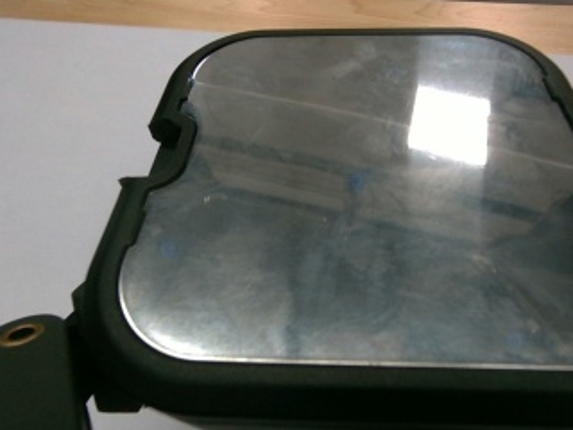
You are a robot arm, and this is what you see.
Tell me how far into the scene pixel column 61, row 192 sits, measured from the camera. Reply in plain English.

In this image, the depth of pixel column 61, row 192 is roughly 193 millimetres.

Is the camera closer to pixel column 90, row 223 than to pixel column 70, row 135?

Yes

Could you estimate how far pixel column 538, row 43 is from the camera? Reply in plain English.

Pixel column 538, row 43 has a depth from the camera of 241 millimetres.

